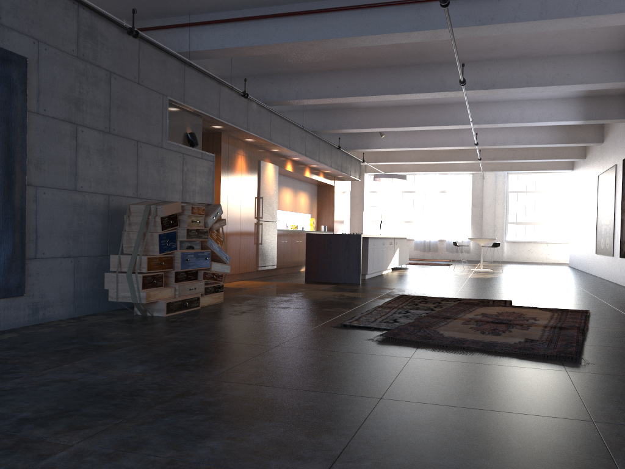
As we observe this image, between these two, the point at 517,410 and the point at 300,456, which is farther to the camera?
the point at 517,410

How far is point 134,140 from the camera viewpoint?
657cm

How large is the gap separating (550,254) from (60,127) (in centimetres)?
2070

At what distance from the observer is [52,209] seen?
212 inches

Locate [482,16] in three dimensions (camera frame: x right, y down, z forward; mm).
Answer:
(1753, -2748, 6458)

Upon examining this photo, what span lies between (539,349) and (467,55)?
614 centimetres

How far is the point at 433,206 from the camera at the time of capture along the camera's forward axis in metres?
23.6

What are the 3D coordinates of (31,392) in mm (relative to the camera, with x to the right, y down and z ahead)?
(-1702, 821, 3027)

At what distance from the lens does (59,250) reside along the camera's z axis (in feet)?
18.0

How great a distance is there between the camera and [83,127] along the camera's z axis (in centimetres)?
576

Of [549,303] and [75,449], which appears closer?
[75,449]

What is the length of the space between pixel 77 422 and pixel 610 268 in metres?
12.7

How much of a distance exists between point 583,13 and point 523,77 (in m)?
2.93

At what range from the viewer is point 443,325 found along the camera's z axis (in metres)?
5.54

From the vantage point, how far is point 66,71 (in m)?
5.51

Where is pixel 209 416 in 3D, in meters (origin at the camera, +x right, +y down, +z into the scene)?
(-0.63, 0.85, 2.70)

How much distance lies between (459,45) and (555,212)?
15.8m

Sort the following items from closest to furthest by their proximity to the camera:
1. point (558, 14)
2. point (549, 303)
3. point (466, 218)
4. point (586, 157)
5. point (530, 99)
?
point (558, 14) < point (549, 303) < point (530, 99) < point (586, 157) < point (466, 218)

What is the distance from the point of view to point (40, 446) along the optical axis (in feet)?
7.48

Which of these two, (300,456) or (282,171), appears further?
(282,171)

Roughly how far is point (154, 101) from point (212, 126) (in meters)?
2.16

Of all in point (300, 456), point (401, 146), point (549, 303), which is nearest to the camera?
point (300, 456)

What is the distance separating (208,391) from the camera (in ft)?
10.2
